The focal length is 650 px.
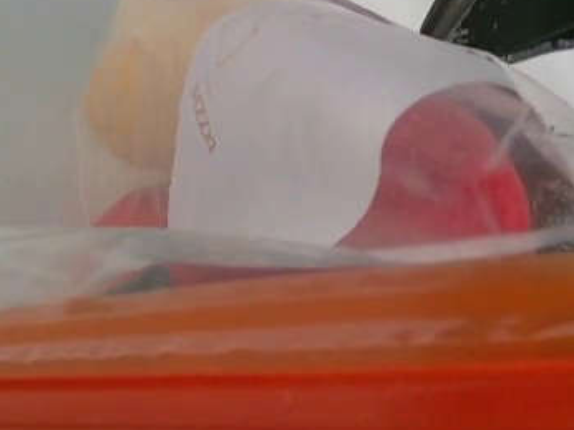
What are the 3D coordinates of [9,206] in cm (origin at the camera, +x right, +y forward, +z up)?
(-8.9, 21.8, 0.3)

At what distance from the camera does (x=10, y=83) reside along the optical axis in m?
0.234

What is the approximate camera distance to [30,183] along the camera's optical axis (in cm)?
22.4

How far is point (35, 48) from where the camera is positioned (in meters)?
0.244

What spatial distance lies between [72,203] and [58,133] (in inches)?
1.06

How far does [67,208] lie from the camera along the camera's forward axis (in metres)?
0.225

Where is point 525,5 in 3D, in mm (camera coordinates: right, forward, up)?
(53, 139, 47)

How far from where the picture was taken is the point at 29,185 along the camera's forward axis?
0.223 metres

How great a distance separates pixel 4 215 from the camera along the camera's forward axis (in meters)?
0.216

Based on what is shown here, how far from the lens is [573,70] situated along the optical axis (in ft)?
1.248

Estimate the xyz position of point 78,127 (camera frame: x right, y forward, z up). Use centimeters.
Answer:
(-7.3, 23.7, 3.1)

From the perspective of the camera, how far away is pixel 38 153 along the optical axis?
229 mm

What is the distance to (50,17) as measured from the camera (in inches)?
9.88
